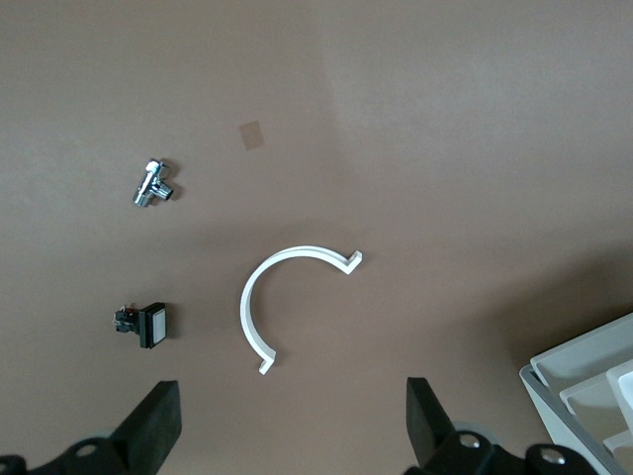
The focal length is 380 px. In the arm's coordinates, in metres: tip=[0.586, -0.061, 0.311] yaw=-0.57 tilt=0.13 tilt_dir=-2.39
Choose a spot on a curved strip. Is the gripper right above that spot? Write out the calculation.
Curved strip: at (302, 251)
Where the gripper would land: (318, 238)
Gap right in the picture: about -0.020 m
Gap up in the picture: about -0.013 m
Picture right, in the arm's axes = (cos(yaw), sin(yaw)) = (cos(-0.57), sin(-0.57)) = (0.842, -0.540)
Picture up, in the arm's axes = (-sin(yaw), cos(yaw)) = (0.540, 0.842)
Move = gap right * picture right + gap up * picture up = -0.020 * (0.842, -0.540) + (-0.013) * (0.540, 0.842) = (-0.024, 0.000) m
New position = tip + move = (0.586, -0.061) + (-0.024, 0.000) = (0.562, -0.061) m
Length of the move = sqrt((-0.024)^2 + 0.000^2) = 0.024 m
Lined up (within 0.02 m)? 0.024 >= 0.02, so no
